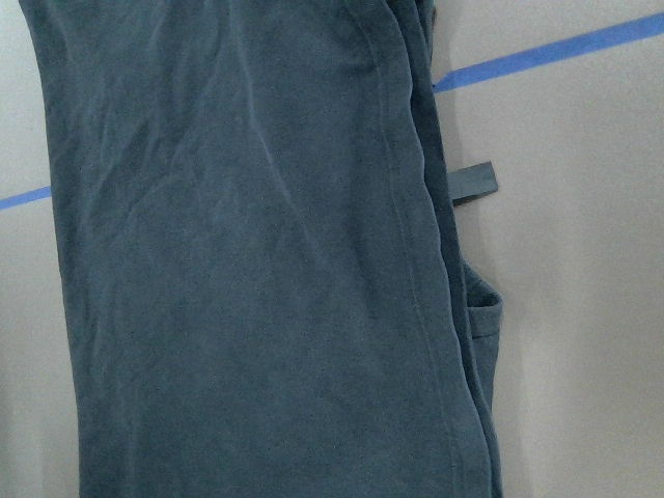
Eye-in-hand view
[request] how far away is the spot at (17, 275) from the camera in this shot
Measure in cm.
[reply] 46.9 cm
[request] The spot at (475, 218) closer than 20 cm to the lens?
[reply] no
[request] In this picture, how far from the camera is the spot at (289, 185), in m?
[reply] 0.300 m
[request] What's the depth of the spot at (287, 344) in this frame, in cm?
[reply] 30.9 cm
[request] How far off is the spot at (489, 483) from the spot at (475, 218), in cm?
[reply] 13.9 cm
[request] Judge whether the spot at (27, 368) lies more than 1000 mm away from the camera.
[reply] no
